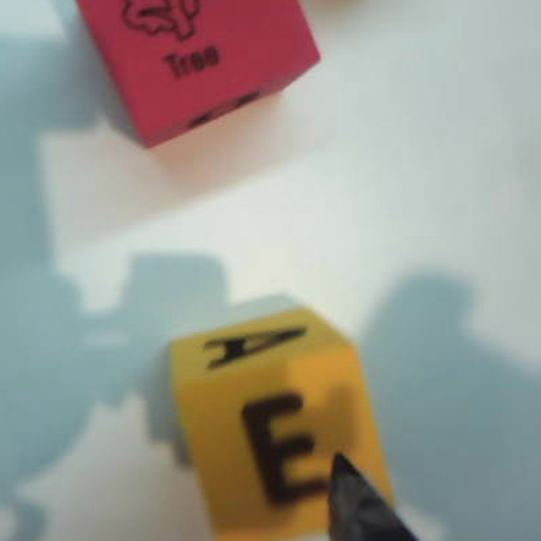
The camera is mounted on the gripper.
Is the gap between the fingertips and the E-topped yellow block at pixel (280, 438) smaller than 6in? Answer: Yes
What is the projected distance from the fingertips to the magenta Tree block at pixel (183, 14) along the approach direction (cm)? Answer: 9.3cm
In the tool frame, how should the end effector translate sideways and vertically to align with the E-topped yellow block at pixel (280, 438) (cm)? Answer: 3.2cm right, 5.1cm down
